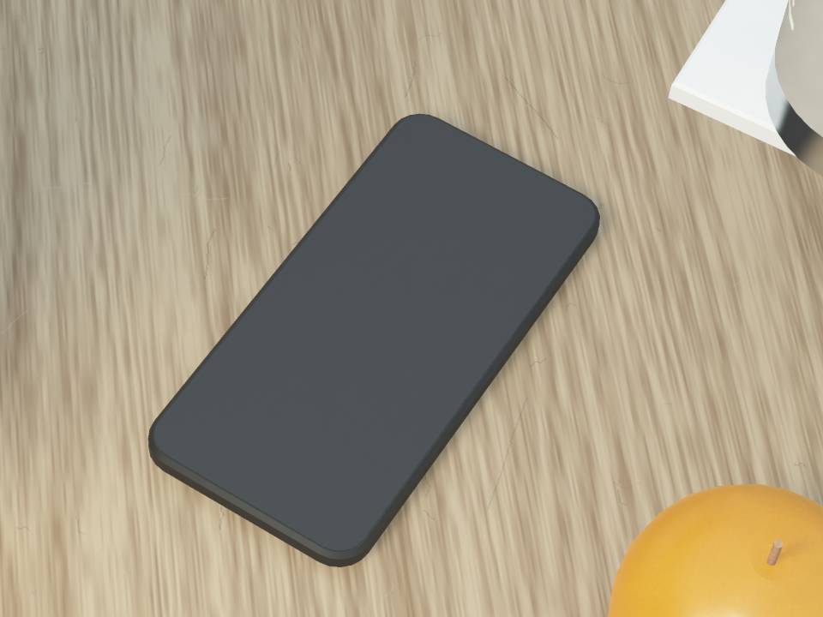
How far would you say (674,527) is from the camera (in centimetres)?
68.5

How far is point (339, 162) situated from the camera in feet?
2.708

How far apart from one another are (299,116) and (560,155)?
0.291 feet

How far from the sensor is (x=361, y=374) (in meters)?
0.770

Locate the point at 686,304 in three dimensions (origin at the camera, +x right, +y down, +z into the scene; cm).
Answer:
(8.9, -0.1, 80.3)

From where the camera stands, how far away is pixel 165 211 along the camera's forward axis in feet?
2.656

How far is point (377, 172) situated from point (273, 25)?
0.077 m

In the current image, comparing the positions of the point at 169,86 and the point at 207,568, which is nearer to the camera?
the point at 207,568

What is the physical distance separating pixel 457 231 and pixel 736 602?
0.187 metres

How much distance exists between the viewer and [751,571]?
668mm

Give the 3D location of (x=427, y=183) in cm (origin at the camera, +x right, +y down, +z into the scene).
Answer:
(0.5, -4.1, 81.3)

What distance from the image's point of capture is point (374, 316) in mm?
782

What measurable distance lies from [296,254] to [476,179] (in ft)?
0.220

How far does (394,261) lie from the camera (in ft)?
2.606

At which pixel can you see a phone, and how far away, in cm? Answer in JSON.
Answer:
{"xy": [374, 339], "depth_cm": 77.7}

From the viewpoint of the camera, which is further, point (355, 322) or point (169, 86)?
point (169, 86)

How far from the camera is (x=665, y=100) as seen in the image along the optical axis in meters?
0.850

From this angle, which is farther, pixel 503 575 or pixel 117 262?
pixel 117 262
